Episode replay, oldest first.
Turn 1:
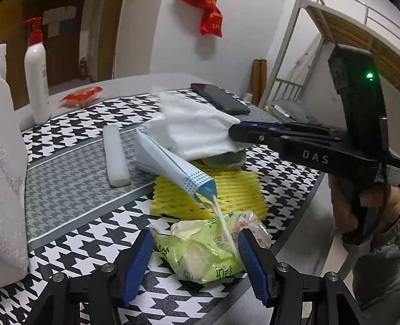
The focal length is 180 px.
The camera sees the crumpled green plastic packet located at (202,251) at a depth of 90 millimeters.
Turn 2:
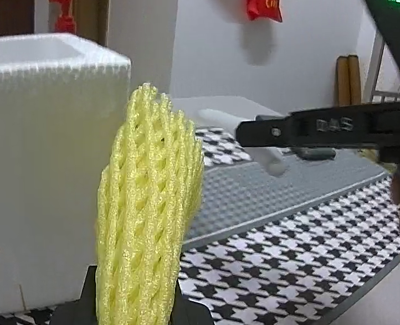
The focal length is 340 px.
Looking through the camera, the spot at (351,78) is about 2294 millimeters away.
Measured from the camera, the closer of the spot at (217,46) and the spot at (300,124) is the spot at (300,124).
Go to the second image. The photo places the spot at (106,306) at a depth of 85 millimeters.
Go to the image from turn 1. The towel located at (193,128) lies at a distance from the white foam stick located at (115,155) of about 88 millimeters.
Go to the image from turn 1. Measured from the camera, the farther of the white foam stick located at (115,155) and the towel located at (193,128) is the white foam stick.
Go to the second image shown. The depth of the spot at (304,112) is 193 millimeters.
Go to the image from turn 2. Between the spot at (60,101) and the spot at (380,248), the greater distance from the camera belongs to the spot at (380,248).
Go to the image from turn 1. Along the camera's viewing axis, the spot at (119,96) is 303 millimeters out.
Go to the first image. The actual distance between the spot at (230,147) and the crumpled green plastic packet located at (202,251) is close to 91 millimeters.
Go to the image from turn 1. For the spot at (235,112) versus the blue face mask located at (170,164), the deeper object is the spot at (235,112).
